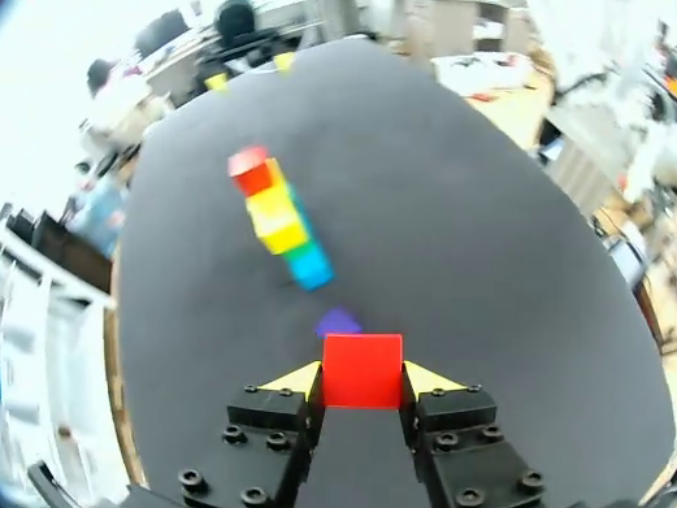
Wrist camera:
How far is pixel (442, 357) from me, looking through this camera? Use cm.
Around 22.4 cm.
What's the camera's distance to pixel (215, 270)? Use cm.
Roughly 31.7 cm from the viewpoint.
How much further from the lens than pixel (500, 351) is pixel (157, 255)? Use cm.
It's 14.1 cm deeper.
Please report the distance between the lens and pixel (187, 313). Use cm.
I'd estimate 29.7 cm.
